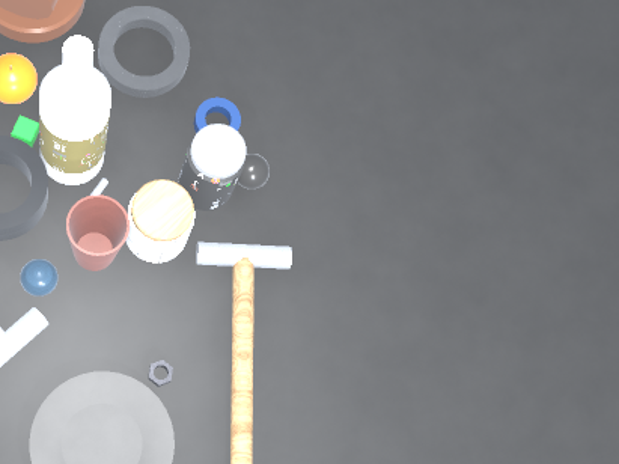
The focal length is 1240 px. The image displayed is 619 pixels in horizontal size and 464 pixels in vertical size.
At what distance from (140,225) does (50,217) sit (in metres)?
0.14

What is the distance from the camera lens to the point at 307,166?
4.989 ft

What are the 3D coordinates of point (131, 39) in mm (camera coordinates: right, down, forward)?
(-219, -237, 1521)

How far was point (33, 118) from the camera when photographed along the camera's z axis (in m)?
1.47

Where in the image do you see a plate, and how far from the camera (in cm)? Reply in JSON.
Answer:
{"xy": [101, 443], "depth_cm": 137.4}

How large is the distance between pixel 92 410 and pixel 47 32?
0.45 meters

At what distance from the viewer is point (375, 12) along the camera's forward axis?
1598 millimetres

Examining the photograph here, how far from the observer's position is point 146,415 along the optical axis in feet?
4.55

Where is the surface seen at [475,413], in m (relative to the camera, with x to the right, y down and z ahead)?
(0.192, 0.212, 1.476)

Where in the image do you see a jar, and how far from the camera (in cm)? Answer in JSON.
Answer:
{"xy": [213, 166], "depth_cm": 135.7}

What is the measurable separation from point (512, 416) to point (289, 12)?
565 millimetres

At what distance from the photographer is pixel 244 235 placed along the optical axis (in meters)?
1.48

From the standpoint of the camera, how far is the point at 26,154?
140.3 centimetres

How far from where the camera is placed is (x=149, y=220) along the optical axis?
1359mm

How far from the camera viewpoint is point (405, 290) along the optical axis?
1.50 meters
